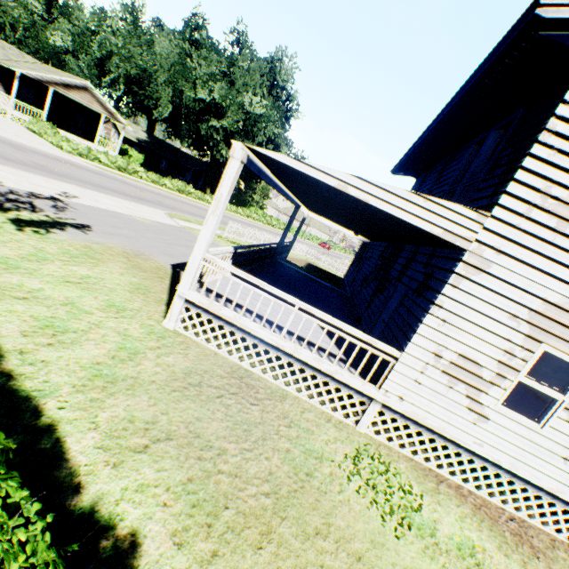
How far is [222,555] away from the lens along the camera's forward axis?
10.2 ft

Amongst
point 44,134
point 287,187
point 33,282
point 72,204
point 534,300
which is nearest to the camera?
point 534,300

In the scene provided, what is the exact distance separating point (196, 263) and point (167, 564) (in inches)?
192

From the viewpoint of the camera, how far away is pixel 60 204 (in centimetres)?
1149

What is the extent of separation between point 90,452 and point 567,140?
8.64m

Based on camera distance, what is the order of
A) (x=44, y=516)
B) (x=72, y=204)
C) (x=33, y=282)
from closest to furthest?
(x=44, y=516), (x=33, y=282), (x=72, y=204)

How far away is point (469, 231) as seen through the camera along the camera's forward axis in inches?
211

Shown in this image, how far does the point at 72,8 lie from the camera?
6272 centimetres

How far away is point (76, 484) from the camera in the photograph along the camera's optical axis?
3102 millimetres

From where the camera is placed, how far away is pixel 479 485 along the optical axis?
6523 mm

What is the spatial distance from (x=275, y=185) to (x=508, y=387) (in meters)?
8.15

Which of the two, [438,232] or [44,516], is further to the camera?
[438,232]

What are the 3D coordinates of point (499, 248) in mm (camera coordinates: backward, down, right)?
(-5328, -674, 4021)

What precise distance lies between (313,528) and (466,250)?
5279mm

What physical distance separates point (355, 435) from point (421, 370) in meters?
2.00

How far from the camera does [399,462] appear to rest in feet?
19.6

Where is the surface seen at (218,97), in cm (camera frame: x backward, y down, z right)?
(-3206, -2109, -746)

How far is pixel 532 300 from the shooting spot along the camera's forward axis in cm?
537

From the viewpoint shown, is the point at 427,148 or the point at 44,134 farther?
the point at 44,134

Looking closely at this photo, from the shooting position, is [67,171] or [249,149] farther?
[67,171]

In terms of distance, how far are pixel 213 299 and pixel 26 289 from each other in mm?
3697

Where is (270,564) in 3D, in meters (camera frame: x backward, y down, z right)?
(-3.23, 3.18, -0.16)

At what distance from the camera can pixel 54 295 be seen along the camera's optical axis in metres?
5.93
